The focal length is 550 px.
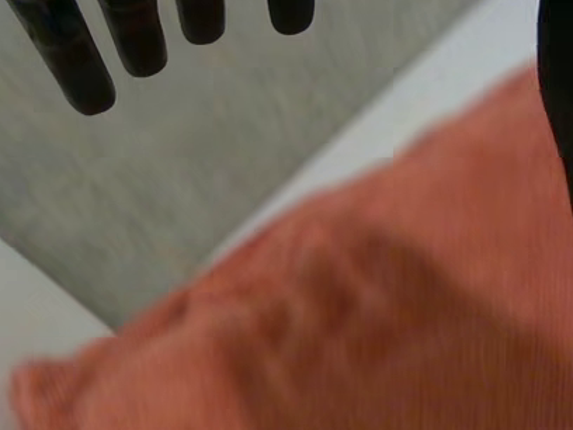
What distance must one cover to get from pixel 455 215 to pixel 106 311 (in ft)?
1.344

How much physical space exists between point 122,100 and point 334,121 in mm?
202

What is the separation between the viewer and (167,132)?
0.515m

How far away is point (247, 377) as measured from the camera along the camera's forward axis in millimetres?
211

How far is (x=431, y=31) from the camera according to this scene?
21.99 inches

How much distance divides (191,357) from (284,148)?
34.4 centimetres

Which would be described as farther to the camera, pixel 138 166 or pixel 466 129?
pixel 138 166

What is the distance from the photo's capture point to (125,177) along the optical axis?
20.26 inches

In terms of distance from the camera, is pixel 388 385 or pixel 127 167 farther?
pixel 127 167

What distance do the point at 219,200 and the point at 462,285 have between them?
0.366 meters

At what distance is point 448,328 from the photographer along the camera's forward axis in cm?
19.3

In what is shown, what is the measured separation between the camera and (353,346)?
20.3 centimetres

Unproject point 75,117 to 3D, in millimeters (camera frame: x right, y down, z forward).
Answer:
(-186, -86, 493)

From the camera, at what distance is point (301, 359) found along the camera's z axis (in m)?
0.207

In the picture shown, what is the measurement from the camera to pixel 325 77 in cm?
54.1

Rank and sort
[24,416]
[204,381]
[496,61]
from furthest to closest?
[496,61] → [24,416] → [204,381]

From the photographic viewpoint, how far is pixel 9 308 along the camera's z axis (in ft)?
1.351

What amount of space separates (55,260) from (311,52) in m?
0.309

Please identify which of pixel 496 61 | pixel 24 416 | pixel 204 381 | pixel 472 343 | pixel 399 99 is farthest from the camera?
pixel 399 99

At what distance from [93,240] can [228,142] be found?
0.156 metres

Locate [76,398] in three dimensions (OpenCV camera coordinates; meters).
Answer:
(-0.102, 0.089, 0.267)

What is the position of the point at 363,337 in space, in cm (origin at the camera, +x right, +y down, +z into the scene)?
(2.9, 4.6, 20.4)

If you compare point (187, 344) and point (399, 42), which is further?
point (399, 42)
